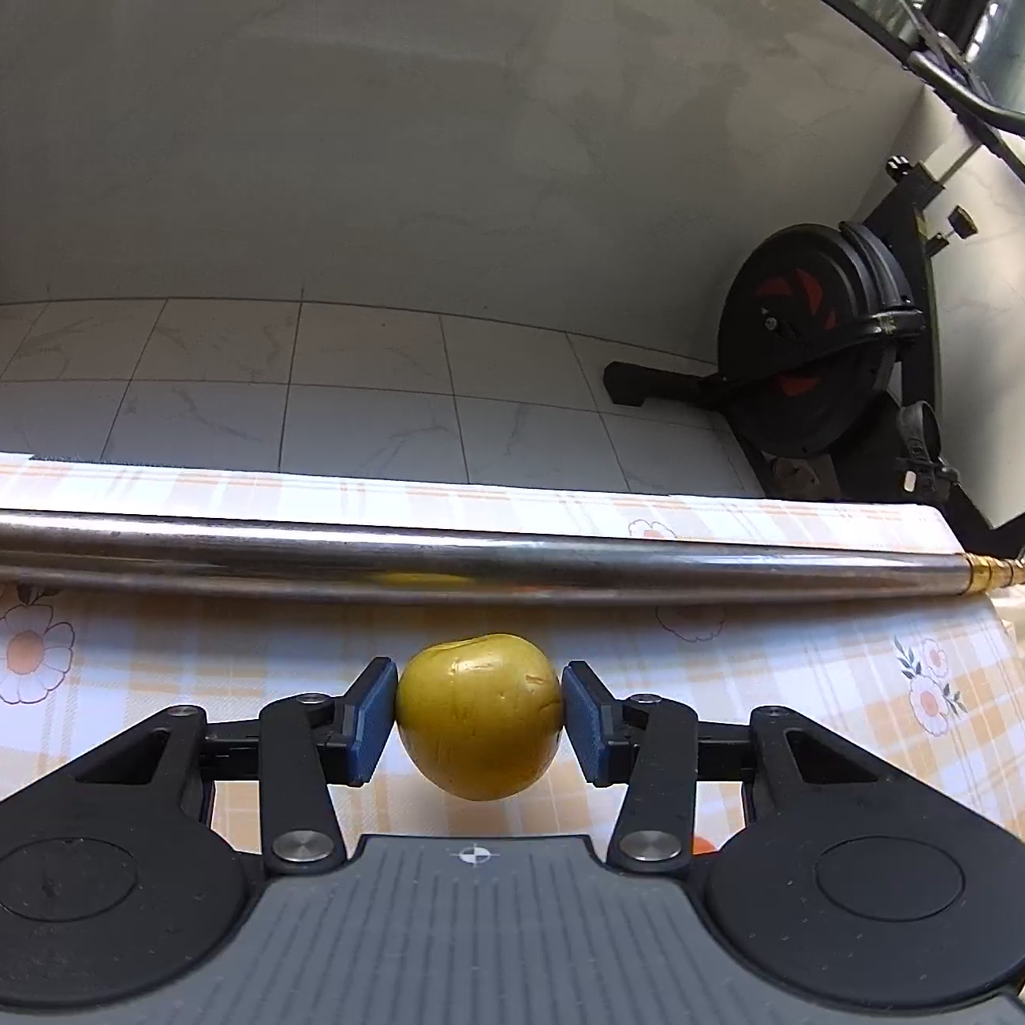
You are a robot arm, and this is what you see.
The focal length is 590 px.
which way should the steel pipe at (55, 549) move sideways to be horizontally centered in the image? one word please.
right
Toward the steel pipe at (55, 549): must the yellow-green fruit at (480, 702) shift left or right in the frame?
left
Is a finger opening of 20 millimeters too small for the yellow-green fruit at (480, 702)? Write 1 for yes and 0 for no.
1
